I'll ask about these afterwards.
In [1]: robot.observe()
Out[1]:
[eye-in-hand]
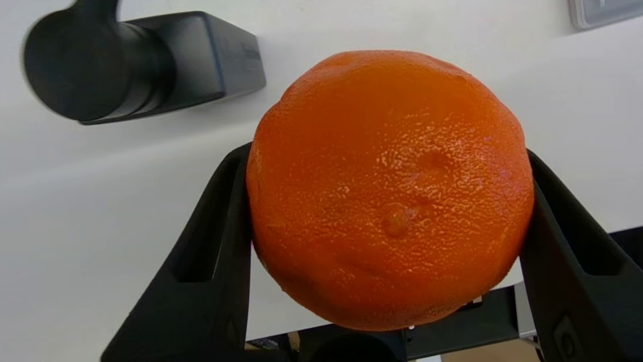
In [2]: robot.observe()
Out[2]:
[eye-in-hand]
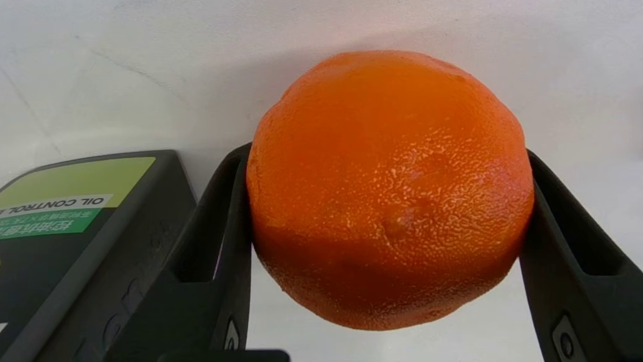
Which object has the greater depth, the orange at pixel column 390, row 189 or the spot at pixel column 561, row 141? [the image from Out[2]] the spot at pixel column 561, row 141
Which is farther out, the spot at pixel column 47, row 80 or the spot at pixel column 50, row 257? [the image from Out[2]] the spot at pixel column 47, row 80
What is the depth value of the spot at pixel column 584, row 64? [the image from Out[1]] 24.3 cm
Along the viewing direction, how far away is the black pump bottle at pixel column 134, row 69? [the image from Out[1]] 12.5 cm
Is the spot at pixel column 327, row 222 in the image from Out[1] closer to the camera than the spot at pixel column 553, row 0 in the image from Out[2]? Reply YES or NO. YES
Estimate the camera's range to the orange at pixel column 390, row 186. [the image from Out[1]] 7.8 cm
